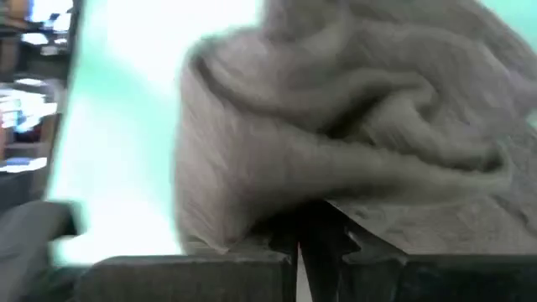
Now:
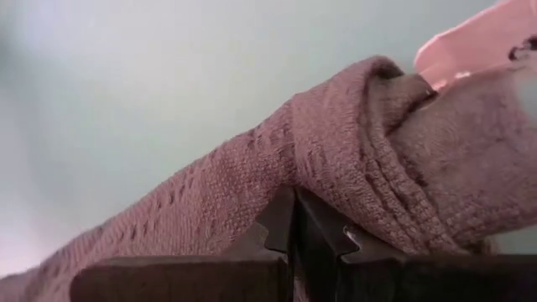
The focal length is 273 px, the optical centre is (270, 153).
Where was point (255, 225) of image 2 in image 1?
on the gripper
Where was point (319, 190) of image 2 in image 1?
moved
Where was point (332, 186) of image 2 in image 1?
moved
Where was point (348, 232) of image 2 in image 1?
on the gripper
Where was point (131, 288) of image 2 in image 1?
on the gripper
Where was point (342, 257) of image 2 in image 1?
on the gripper
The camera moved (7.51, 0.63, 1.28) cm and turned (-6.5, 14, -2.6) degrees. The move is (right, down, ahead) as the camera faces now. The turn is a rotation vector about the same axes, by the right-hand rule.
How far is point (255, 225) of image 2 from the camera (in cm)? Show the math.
Same point in image 1: it moves with the camera, so can't triangulate
Estimated depth ≈ 7.3 cm
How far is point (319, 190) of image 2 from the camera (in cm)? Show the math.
Same point in image 1: it moved, so can't triangulate
Estimated depth ≈ 9.5 cm
